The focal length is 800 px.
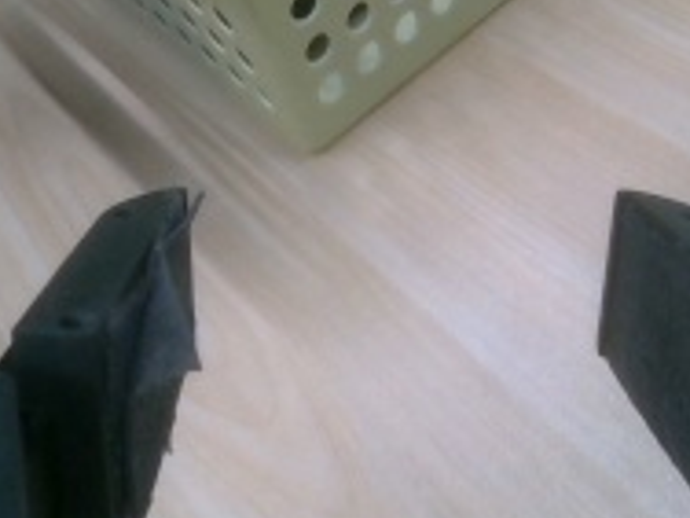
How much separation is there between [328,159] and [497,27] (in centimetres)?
7.1

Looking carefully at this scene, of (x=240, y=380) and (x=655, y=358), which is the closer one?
(x=655, y=358)

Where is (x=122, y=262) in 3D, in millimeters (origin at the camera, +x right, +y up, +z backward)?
(-23, 0, -81)

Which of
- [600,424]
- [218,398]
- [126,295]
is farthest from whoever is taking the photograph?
[218,398]

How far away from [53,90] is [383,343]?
0.17 metres

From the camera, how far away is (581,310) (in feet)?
0.65

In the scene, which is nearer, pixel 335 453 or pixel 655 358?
pixel 655 358

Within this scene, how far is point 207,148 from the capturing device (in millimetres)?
256

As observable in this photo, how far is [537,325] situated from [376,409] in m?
0.04

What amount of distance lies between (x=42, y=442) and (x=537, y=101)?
0.639ft

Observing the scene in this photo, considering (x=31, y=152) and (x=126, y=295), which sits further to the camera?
(x=31, y=152)

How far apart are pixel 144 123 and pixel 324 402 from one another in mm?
124

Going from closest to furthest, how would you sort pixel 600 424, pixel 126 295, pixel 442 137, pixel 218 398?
1. pixel 126 295
2. pixel 600 424
3. pixel 218 398
4. pixel 442 137

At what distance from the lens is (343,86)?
0.23 m

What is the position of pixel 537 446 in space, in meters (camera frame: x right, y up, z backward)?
(0.043, -0.042, -0.184)

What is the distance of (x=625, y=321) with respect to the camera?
98 millimetres

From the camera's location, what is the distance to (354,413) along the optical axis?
198 mm

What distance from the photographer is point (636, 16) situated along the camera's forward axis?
9.56 inches

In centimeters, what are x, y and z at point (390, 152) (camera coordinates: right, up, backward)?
(1.4, 3.2, -23.7)

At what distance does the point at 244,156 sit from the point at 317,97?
3.9cm

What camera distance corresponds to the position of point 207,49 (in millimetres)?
246

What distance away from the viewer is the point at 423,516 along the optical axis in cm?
18.2

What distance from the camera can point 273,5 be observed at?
0.19 metres
